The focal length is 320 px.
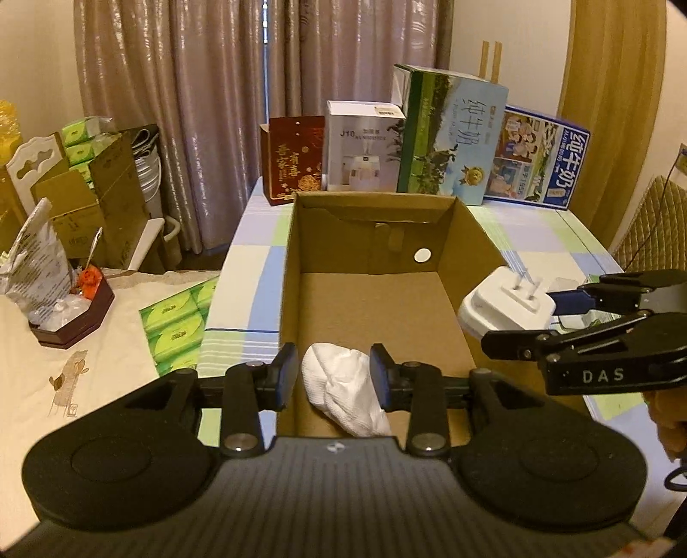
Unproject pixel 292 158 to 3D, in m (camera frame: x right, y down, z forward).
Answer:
(-0.078, -0.209, 0.556)

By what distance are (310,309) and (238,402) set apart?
1.089ft

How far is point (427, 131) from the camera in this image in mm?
531

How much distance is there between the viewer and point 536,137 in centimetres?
56.6

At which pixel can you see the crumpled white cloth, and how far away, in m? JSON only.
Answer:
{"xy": [343, 389], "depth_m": 0.251}

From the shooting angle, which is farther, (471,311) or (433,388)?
(471,311)

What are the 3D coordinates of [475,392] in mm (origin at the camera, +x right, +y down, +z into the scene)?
(41, 35, 82)

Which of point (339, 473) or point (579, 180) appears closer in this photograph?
point (339, 473)

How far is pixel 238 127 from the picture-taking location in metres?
1.345

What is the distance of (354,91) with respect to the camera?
1276 mm

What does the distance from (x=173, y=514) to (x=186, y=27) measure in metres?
1.595

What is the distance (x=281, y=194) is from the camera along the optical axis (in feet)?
1.949

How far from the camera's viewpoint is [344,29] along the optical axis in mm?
1100

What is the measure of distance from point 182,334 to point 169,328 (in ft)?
0.119

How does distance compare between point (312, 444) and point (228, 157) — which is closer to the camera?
point (312, 444)

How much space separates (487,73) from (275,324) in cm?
109.8

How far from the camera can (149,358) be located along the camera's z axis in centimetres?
62.5

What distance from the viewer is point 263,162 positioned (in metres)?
0.578
